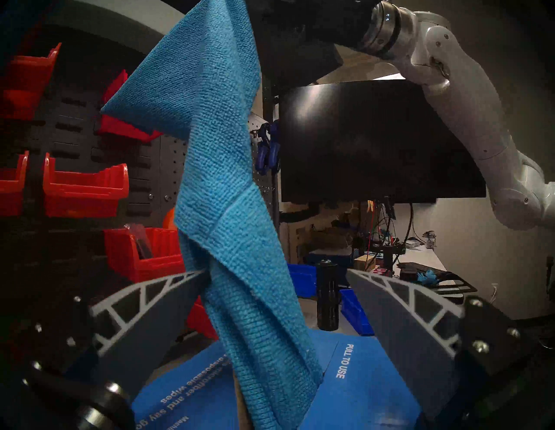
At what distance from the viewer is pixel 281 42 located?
2.000ft

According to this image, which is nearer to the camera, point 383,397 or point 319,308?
point 383,397

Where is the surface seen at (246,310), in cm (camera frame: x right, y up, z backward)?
(-1.4, -4.3, -9.3)

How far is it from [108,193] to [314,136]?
0.54 metres

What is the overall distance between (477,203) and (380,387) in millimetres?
2523

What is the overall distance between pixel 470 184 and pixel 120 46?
954 mm

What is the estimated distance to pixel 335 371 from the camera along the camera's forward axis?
12.0cm

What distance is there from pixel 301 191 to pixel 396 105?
0.37 m

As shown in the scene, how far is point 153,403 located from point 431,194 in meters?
0.70

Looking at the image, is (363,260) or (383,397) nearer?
(383,397)

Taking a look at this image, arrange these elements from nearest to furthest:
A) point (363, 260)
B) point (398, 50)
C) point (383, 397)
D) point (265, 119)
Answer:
point (383, 397) → point (398, 50) → point (265, 119) → point (363, 260)

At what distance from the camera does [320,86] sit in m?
0.60

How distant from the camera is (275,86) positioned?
85.4cm

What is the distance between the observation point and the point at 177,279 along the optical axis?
0.09 meters

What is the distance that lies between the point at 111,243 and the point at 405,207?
7.864ft

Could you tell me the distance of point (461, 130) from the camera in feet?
0.88

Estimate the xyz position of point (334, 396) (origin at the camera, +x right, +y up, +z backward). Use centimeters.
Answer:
(3.1, -9.7, -9.9)

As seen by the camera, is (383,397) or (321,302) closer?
(383,397)

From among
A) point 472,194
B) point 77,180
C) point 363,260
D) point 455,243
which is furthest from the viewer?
point 455,243

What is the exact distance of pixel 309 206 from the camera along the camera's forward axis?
2.547 feet

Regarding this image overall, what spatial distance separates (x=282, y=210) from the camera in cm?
89.7

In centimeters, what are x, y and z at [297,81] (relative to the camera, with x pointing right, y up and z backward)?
(8.5, 55.4, -81.9)

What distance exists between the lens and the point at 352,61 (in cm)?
97.8
